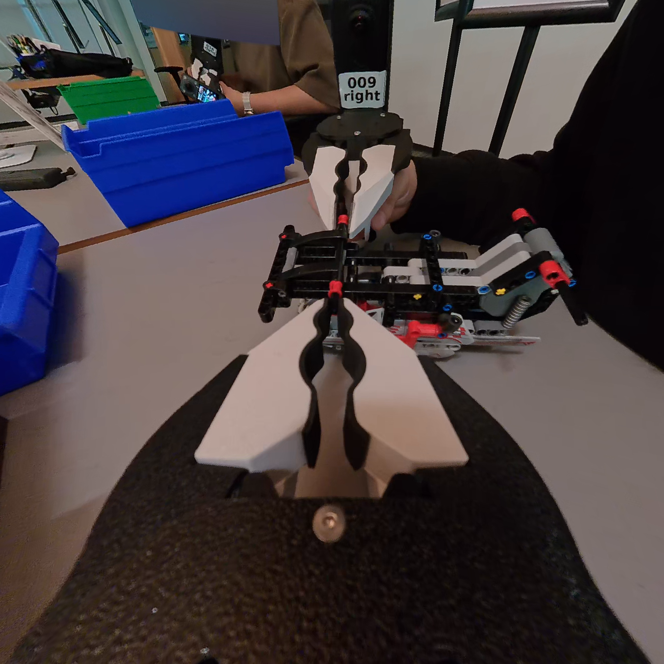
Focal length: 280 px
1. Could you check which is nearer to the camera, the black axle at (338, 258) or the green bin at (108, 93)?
black axle
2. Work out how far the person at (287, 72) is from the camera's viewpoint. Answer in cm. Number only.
80
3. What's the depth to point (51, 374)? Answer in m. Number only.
0.23
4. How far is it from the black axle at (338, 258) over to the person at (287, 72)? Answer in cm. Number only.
96
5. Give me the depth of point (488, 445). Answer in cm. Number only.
7
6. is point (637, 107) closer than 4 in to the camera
Nope.
